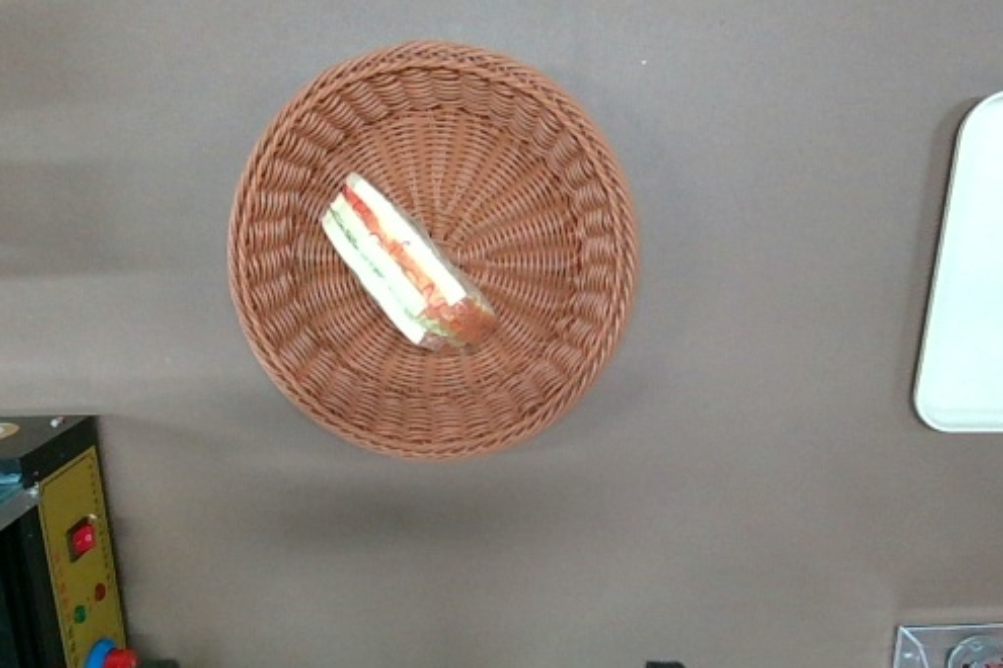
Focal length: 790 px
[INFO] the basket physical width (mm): 292
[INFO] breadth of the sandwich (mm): 52
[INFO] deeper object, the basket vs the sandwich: basket
